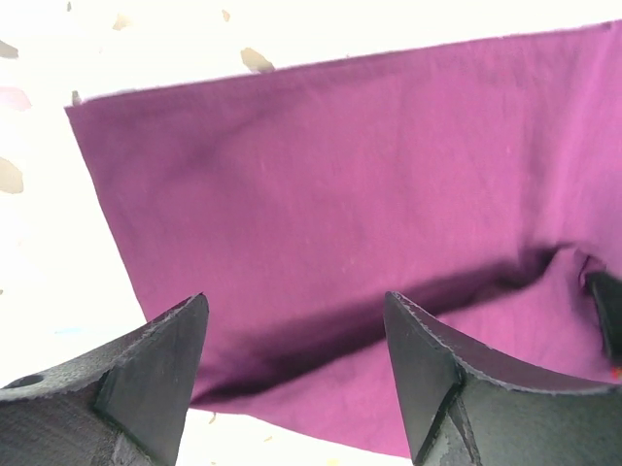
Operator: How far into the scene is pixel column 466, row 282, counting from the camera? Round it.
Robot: about 0.30 meters
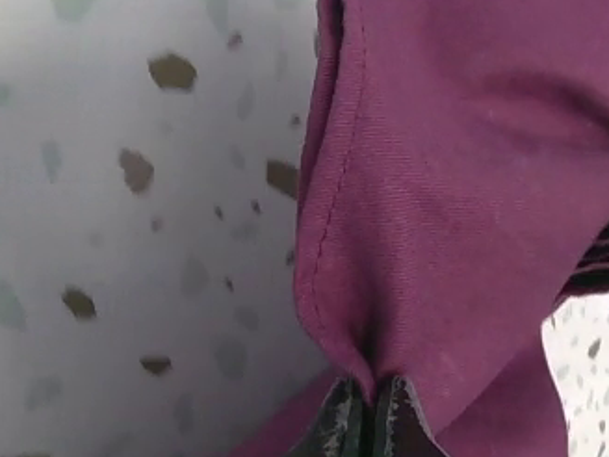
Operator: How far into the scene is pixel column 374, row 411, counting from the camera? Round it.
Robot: about 0.12 meters
